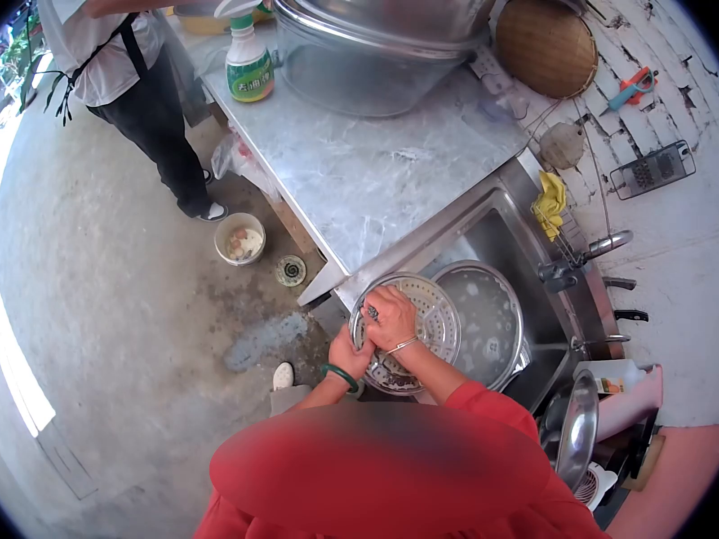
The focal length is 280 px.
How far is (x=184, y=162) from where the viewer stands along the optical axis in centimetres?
82.4

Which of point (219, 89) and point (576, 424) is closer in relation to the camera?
point (219, 89)

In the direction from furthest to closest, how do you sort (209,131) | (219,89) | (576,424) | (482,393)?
(209,131)
(576,424)
(219,89)
(482,393)

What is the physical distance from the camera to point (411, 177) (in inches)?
16.39

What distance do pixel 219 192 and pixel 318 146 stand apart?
105.7 cm

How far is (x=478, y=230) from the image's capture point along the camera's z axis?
2.591ft

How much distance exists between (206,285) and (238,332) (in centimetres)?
26.8

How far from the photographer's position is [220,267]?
1186mm

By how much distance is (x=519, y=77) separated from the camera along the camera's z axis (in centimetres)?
45.5

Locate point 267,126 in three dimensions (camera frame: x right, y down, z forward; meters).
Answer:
(-0.141, -0.221, 0.367)

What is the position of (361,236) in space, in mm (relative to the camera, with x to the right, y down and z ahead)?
(3, -44, 375)

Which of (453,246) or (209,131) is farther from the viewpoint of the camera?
(209,131)

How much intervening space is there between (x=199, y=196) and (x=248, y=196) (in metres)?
0.294

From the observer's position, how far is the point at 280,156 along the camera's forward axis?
36.3cm

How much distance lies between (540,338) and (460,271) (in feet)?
1.543

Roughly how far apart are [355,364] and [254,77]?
0.484m

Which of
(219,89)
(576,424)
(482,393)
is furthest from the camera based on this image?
(576,424)

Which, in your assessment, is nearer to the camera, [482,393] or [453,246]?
[482,393]

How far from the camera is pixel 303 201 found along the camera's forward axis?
36.2cm

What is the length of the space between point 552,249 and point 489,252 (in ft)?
0.690

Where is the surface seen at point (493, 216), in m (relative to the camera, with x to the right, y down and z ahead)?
(0.388, -0.151, 0.718)

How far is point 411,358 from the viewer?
407mm

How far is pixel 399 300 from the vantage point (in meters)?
0.447
